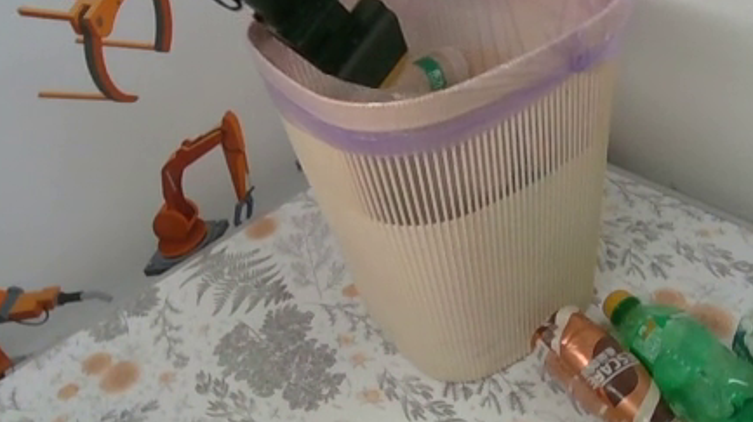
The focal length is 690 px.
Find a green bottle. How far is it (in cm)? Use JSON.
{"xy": [720, 393], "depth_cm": 49.7}
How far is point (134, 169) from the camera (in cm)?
80.5
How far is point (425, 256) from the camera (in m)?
0.488
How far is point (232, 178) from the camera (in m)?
0.897
